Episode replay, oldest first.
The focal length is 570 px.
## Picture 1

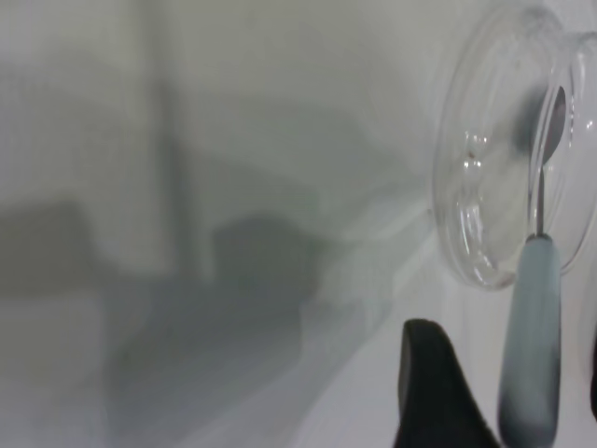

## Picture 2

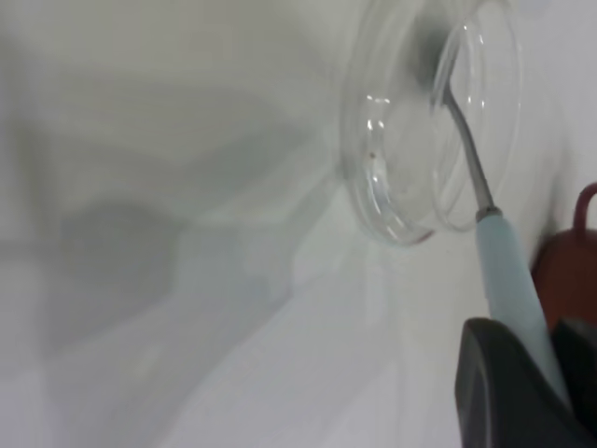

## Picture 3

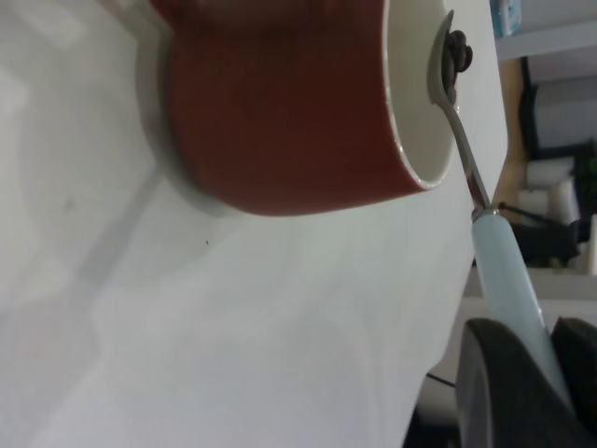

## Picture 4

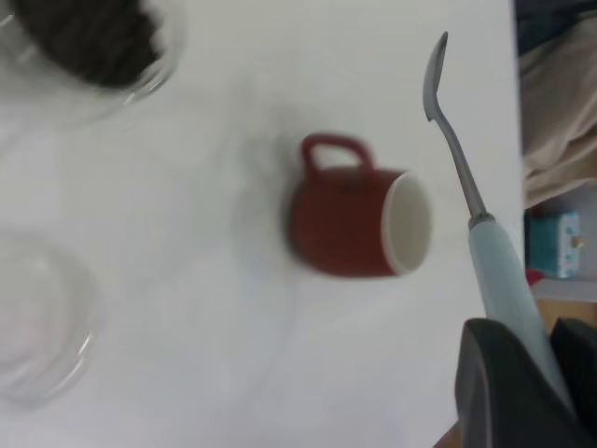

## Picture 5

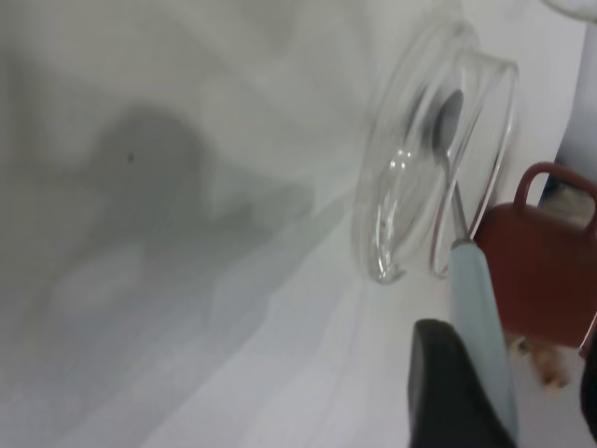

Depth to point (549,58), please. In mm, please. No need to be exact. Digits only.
474

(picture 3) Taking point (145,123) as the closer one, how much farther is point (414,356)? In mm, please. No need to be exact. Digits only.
238

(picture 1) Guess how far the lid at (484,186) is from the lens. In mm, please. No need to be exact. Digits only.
185

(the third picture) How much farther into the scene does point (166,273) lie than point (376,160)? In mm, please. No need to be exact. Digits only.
31

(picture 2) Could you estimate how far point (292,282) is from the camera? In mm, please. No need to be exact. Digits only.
164

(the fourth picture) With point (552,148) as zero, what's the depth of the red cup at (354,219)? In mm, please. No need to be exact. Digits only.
-586

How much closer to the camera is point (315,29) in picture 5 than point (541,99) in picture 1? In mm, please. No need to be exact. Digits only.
86

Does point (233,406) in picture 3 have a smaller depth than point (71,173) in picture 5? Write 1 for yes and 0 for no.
0

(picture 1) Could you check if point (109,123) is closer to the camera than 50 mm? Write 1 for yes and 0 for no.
0

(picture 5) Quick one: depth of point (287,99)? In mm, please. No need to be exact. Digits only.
117

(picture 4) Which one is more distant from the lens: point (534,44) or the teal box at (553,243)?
teal box at (553,243)

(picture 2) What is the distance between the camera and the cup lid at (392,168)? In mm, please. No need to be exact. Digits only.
196

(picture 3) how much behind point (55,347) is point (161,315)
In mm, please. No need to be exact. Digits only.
38

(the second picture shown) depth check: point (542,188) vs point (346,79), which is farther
point (542,188)

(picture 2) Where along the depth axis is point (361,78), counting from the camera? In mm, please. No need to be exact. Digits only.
169

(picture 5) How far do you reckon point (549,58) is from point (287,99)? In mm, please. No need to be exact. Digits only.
427

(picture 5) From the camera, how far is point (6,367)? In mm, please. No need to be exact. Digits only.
78

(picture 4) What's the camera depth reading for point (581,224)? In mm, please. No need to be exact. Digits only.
1696

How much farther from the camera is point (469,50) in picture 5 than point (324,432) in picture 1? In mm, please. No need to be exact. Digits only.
80

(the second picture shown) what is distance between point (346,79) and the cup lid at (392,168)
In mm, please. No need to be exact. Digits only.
43

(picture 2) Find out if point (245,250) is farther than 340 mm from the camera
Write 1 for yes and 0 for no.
0

